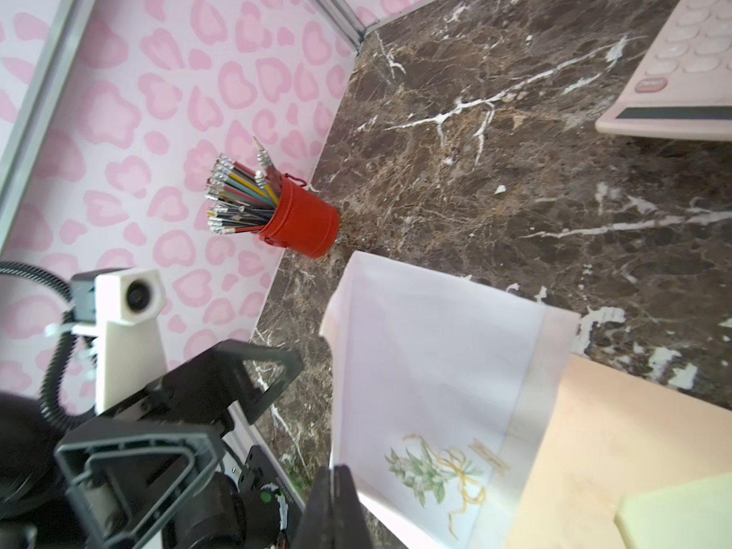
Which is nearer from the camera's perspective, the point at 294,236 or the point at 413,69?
the point at 294,236

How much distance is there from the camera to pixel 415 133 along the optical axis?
456 millimetres

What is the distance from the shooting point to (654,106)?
25.8 cm

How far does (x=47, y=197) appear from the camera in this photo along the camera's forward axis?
0.413 metres

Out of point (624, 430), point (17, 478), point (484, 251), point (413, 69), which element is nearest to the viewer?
point (17, 478)

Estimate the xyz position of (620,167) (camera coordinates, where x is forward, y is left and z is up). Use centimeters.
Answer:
(28.9, -20.9, 8.3)

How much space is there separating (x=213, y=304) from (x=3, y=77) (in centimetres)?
42.2

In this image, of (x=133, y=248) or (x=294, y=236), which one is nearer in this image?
(x=294, y=236)

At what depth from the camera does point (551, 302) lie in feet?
0.957

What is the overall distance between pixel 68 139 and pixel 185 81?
19.5 cm

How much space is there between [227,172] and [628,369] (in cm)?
46.0

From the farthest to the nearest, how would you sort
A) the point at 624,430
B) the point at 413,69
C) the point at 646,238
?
1. the point at 413,69
2. the point at 646,238
3. the point at 624,430

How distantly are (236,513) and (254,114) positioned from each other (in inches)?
23.61

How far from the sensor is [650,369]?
0.243 metres

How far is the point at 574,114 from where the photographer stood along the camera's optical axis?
32.5 centimetres

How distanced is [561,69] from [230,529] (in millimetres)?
571

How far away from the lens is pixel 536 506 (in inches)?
10.16

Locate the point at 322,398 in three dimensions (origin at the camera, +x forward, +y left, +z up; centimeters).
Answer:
(43.1, 6.2, -16.0)

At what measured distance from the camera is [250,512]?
372mm

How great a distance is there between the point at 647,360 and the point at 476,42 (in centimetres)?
39.1

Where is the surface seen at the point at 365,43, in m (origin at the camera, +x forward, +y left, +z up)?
(0.614, 0.005, 0.416)

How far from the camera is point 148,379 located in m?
0.205

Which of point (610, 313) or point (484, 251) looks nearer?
point (610, 313)
